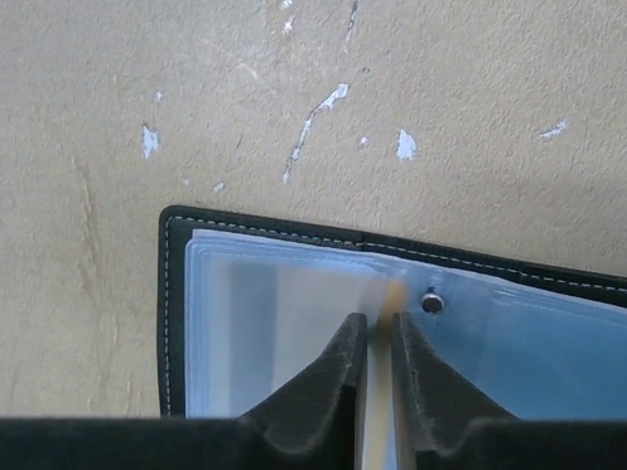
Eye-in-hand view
### What distance is the point at (516,146) from the camera at?
[A] 262 mm
[B] 132 mm
[B]

### From the camera, how far is the point at (323,229)?
[A] 152 mm
[B] 86 mm
[A]

### For the point at (438,102) and the point at (22,219), which is farther from the camera?
[A] the point at (438,102)
[B] the point at (22,219)
[B]

### At what distance from the camera does the point at (316,39) appear?
[A] 140 mm
[B] 976 mm
[C] 267 mm
[D] 511 mm
[A]

### How far apart are the point at (170,98) and the point at (516,146) in real space, point to point?
[A] 92 mm
[B] 155 mm
[A]

### What distance is the point at (170,98) from the camera at?
[A] 155 mm
[B] 743 mm
[C] 339 mm
[A]

### Please report the distance between the lens and the point at (215,141).
[A] 106 mm
[B] 50 mm
[C] 155 mm
[D] 73 mm
[C]

